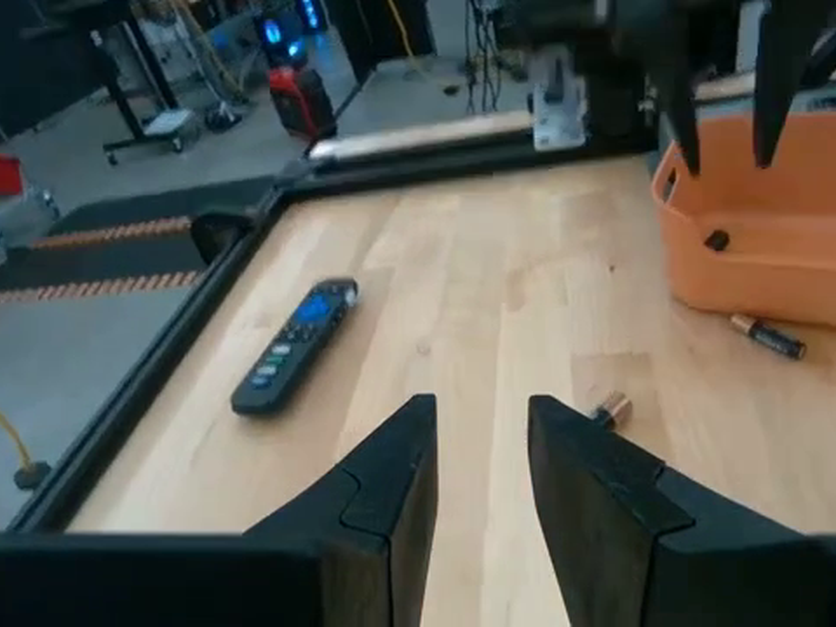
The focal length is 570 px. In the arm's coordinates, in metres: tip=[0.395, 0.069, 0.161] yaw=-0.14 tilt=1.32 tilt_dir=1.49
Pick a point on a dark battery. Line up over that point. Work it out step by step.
Dark battery: at (765, 337)
Where the gripper would land: below the image
Error right in the image ≈ 0.144 m
Error up in the image ≈ 0.182 m
Image right, in the arm's axes = (cos(yaw), sin(yaw)) = (cos(-0.14), sin(-0.14)) = (0.990, -0.140)
Image up, in the arm's axes = (-sin(yaw), cos(yaw)) = (0.140, 0.990)
Move = error right × image right + error up × image up = 0.144 × (0.990, -0.140) + 0.182 × (0.140, 0.990) = (0.168, 0.160) m
Goal = tip + move = (0.395, 0.069) + (0.168, 0.160) = (0.563, 0.229) m
Distance to move = √(0.168² + 0.160²) = 0.232 m
Lined up before moving (within 0.02 m)? 0.232 ≥ 0.02, so no
